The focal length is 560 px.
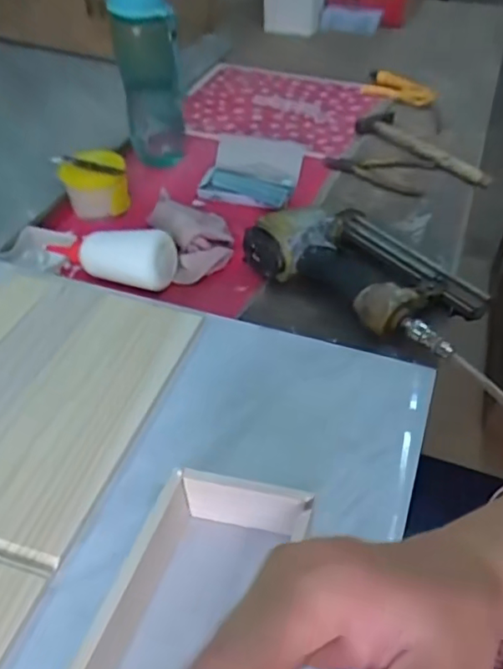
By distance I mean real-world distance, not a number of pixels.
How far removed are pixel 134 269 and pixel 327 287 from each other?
20.9 cm

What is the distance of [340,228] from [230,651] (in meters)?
0.559

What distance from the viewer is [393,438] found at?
0.472 metres

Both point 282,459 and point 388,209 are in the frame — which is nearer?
point 282,459

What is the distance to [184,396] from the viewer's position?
20.36 inches

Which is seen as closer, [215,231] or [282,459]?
[282,459]

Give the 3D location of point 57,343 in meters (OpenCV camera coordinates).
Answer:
(-0.189, 0.009, 0.564)

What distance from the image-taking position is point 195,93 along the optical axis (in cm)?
103.1

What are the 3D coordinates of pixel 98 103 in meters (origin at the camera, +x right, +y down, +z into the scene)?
(-0.243, -0.368, 0.936)

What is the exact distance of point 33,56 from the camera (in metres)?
1.114

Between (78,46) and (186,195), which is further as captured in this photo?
(78,46)

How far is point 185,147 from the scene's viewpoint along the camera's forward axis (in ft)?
2.892

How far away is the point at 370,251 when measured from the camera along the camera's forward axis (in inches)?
25.44

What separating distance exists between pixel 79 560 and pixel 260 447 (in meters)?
0.161

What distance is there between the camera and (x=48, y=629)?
36.7 centimetres

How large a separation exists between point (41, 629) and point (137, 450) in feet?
0.507

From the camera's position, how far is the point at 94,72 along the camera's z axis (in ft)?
3.321

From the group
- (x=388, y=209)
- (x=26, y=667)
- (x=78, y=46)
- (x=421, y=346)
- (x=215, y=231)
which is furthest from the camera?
(x=78, y=46)

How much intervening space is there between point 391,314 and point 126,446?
10.87 inches

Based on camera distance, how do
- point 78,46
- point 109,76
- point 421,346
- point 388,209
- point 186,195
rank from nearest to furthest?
point 421,346 < point 388,209 < point 186,195 < point 109,76 < point 78,46

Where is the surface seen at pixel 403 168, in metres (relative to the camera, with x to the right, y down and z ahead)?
(0.223, -0.241, 0.826)

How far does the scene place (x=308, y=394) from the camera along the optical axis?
0.513 m
